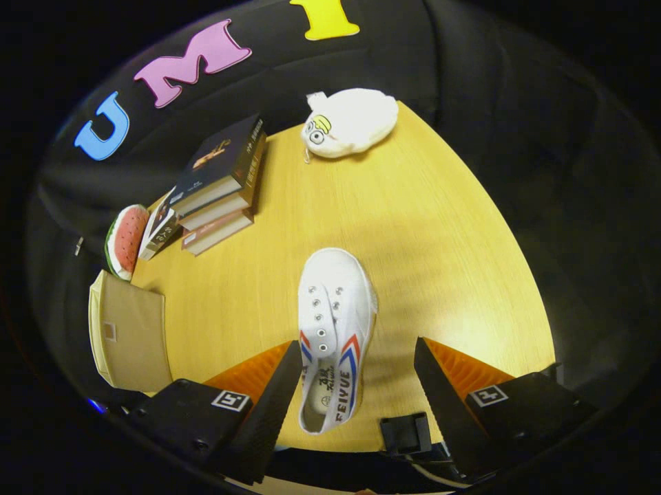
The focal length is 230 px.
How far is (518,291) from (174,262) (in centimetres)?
66.1

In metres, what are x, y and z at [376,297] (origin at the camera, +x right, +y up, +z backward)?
(0.053, -0.067, -0.256)

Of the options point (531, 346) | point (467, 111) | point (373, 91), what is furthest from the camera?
point (467, 111)

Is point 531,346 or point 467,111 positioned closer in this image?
point 531,346

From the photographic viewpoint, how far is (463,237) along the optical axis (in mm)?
255

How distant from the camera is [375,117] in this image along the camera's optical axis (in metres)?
0.333

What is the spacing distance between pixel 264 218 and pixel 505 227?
392 millimetres

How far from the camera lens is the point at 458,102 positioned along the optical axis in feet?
1.895

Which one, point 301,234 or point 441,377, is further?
point 301,234

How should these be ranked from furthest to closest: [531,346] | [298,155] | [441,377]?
[298,155]
[531,346]
[441,377]

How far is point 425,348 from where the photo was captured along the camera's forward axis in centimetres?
12.0

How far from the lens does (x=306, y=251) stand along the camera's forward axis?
13.06 inches

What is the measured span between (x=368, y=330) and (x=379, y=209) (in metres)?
0.198

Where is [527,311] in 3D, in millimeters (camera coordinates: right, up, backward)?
(228, -86, -180)

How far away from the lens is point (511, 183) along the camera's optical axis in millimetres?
650

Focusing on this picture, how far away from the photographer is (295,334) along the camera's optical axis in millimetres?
278

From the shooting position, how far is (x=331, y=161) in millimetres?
418

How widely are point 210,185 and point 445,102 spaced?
0.890m

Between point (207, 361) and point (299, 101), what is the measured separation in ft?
2.707

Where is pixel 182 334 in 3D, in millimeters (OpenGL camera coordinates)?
(-309, -194, -355)

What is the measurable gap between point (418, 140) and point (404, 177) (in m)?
0.123

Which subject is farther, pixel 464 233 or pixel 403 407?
pixel 464 233

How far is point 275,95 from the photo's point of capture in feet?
1.799
